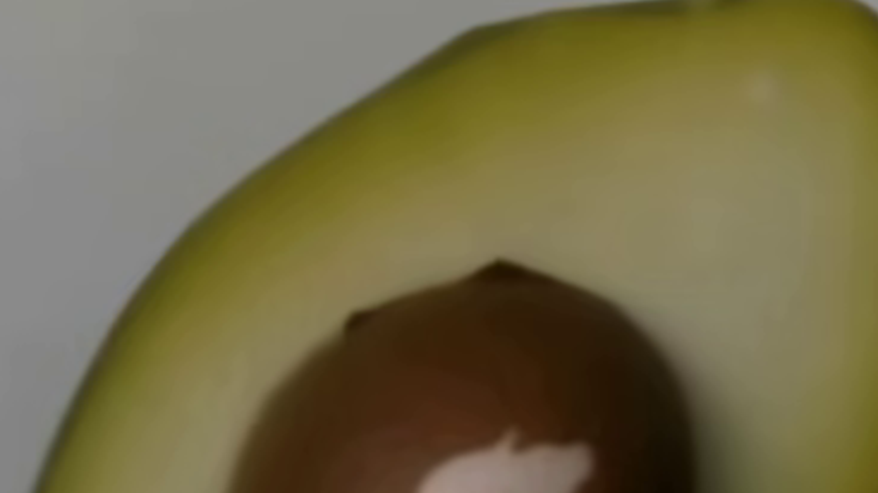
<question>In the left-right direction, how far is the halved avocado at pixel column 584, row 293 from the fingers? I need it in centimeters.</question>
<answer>right by 1.5</answer>
